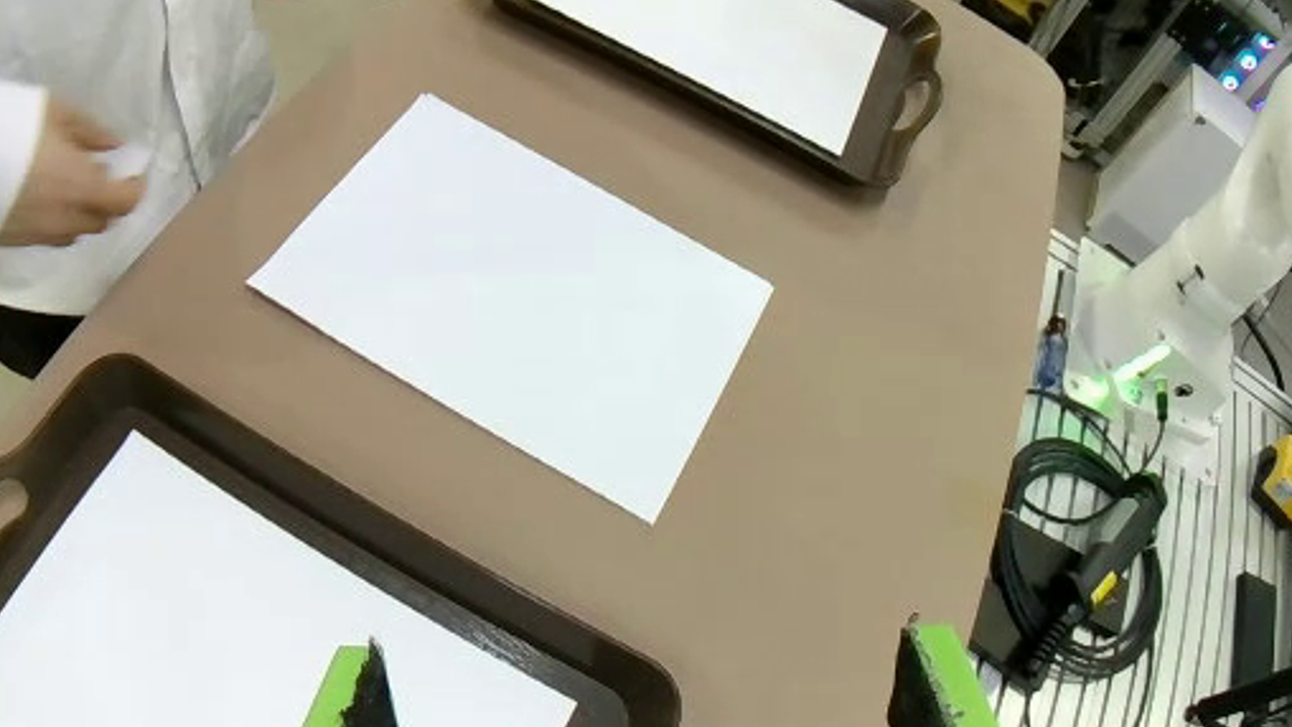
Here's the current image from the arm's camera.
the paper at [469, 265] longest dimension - 29.6 cm.
